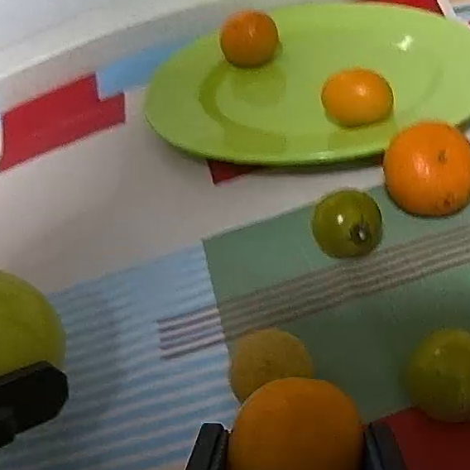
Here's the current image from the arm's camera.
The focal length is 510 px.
Bucketing x into two bins where bin 0 is the right half, which does the small green fruit near (346, 223) fall in, column 1 or column 0?
[a] column 1 [b] column 0
[b]
If the goal is to get the small green fruit near (346, 223) nearer the photo's vertical midline, should I tap its right or left side?
[a] right [b] left
[a]
